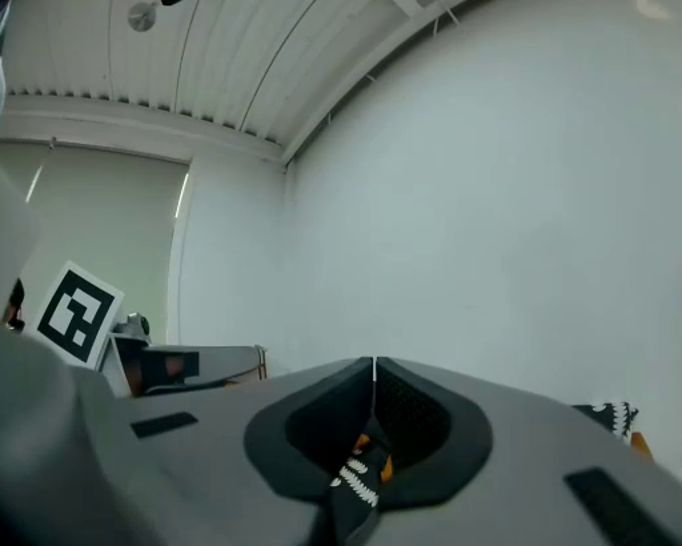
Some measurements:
- viewer distance to the point at (205, 322): 1.52m
- dist the point at (308, 128) to the point at (205, 322): 1.85m
- true distance the point at (364, 227) to the point at (496, 93): 0.90m
